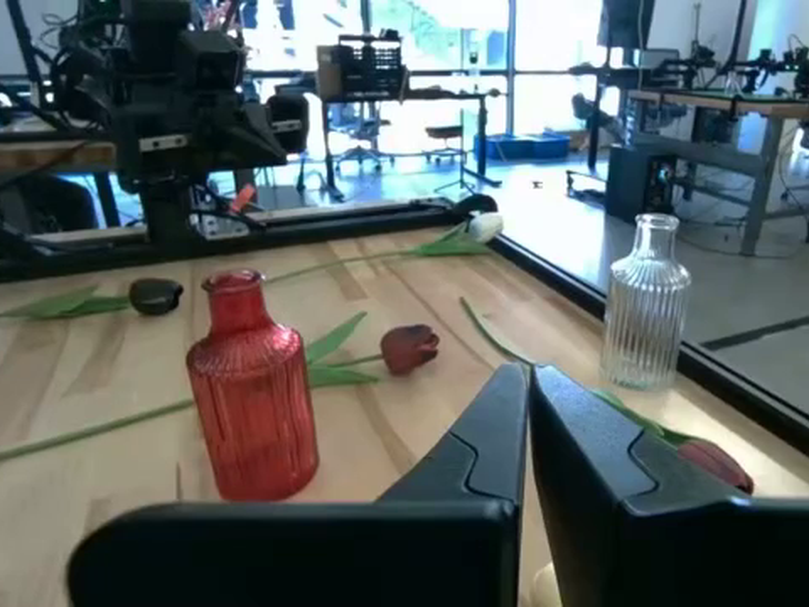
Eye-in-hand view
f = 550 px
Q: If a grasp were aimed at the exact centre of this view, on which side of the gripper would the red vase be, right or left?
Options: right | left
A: left
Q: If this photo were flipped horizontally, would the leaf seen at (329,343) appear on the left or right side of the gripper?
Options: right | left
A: right
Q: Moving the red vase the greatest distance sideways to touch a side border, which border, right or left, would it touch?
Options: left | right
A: right
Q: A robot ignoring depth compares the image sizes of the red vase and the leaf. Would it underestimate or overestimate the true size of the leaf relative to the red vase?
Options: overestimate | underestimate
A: underestimate
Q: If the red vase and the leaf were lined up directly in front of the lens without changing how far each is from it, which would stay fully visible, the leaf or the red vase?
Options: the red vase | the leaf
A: the red vase
